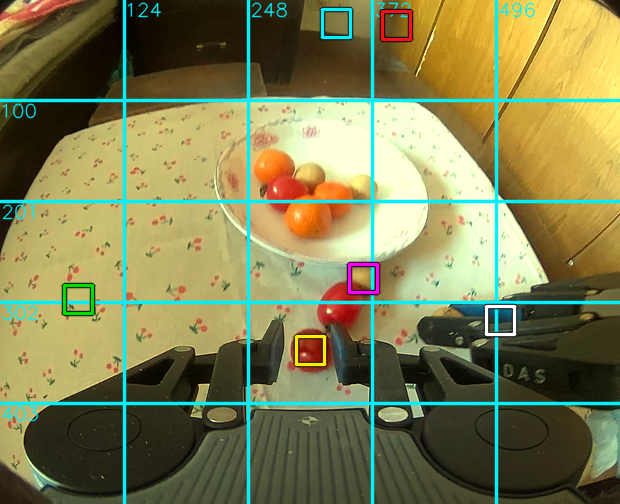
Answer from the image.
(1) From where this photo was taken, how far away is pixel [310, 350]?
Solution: 6.7 inches
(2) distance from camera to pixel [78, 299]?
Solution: 7.0 inches
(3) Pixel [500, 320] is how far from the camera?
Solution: 6.3 inches
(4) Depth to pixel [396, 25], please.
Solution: 34.7 inches
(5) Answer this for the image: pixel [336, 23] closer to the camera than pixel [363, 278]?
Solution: no
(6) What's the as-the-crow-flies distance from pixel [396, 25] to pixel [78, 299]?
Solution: 53.9 inches
